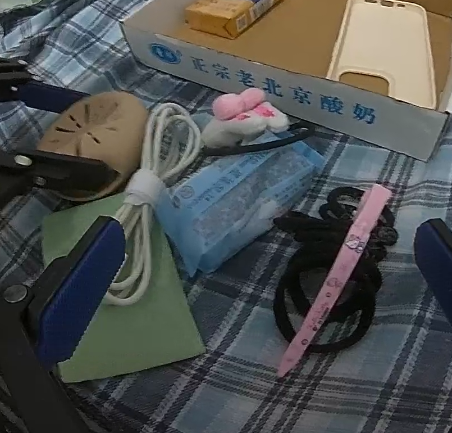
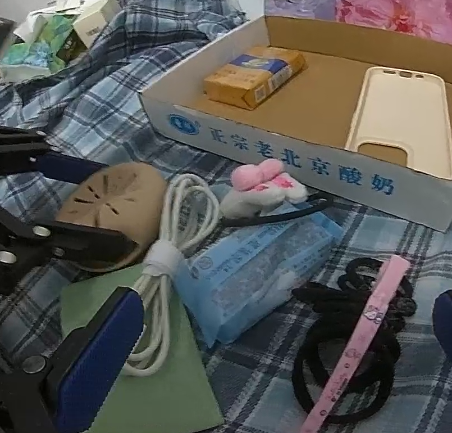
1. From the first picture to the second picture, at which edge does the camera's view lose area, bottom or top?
bottom
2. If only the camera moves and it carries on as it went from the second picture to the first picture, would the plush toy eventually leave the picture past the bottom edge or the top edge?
the top edge
